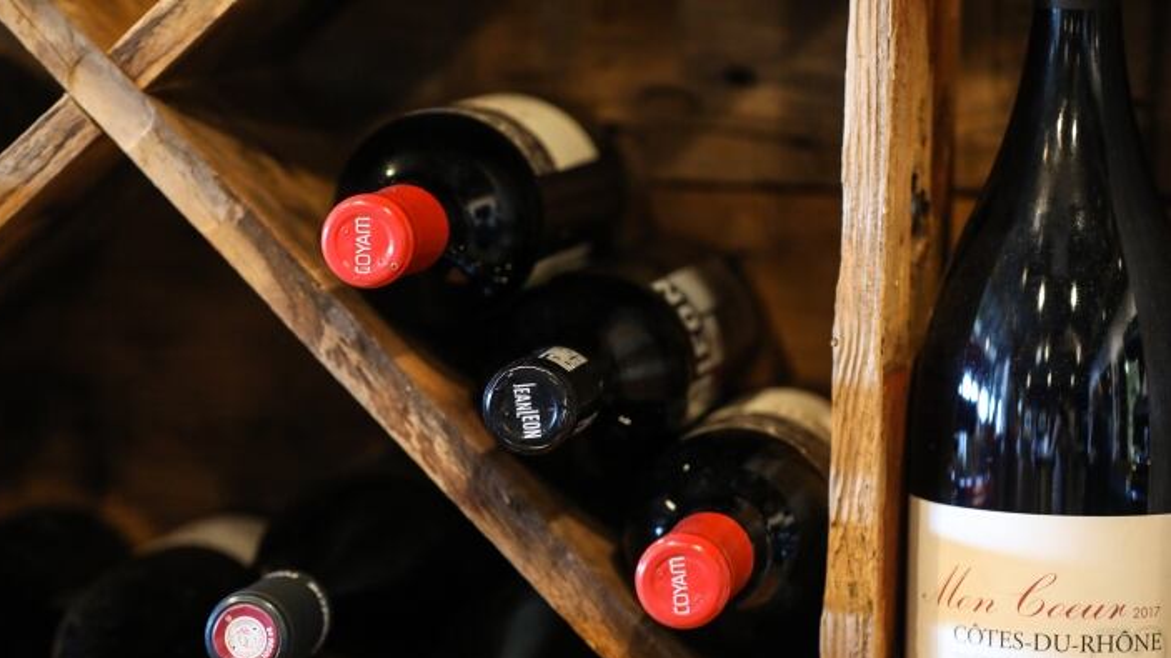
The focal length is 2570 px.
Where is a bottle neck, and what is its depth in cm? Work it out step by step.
Pixel: (702, 567)
Edge pixels: (643, 608), (763, 522)
Size in pixels = √((763 − 643)² + (608 − 522)²) = 148 px
Real size ≈ 4.9 cm
Depth = focal length × real size ÷ size in pixels = 2570 × 4.9 ÷ 148 = 85.1 cm
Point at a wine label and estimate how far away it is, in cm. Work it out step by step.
Pixel: (698, 332)
Edge pixels: (685, 269), (710, 407)
Size in pixels = √((710 − 685)² + (407 − 269)²) = 140 px
Real size ≈ 5.5 cm
Depth = focal length × real size ÷ size in pixels = 2570 × 5.5 ÷ 140 = 101.0 cm
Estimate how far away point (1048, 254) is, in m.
0.902
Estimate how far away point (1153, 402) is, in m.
0.887
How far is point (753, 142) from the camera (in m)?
1.076
